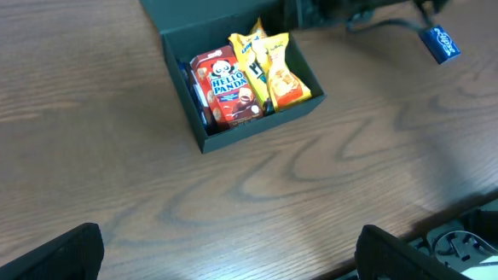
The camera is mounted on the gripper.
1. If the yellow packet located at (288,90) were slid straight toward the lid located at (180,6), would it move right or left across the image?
left
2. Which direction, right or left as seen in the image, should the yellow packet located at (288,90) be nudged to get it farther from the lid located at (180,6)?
right
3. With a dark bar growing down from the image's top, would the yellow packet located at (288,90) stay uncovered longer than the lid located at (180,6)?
yes
